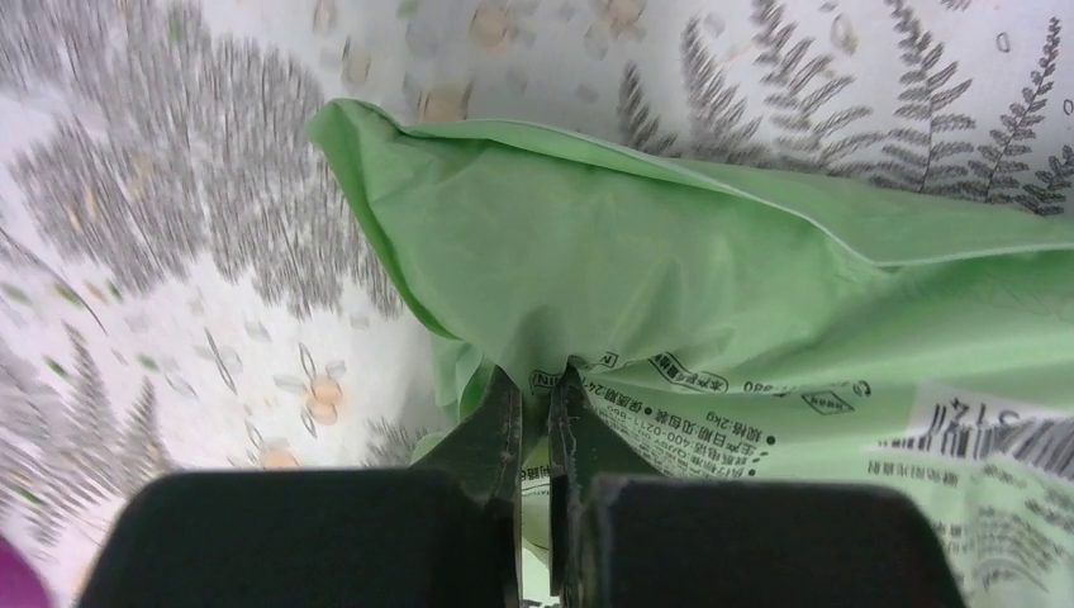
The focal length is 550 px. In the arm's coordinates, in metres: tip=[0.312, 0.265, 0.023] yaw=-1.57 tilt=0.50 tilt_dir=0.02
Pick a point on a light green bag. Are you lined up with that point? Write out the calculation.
Light green bag: pixel (796, 319)
Going straight down, the gripper lands at: (540, 345)
Gap right in the picture ≈ 0.064 m
Gap up in the picture ≈ 0.019 m
Picture right, in the arm's axes = (cos(yaw), sin(yaw)) = (cos(-1.57), sin(-1.57)) = (0.001, -1.000)
Picture up, in the arm's axes = (-sin(yaw), cos(yaw)) = (1.000, 0.001)
Move = gap right × picture right + gap up × picture up = 0.064 × (0.001, -1.000) + 0.019 × (1.000, 0.001) = (0.019, -0.064) m
Goal = tip + move = (0.312, 0.265) + (0.019, -0.064) = (0.331, 0.201) m
Length of the move = √(0.019² + (-0.064)²) = 0.067 m
Lined up (within 0.02 m)? 0.067 ≥ 0.02, so no
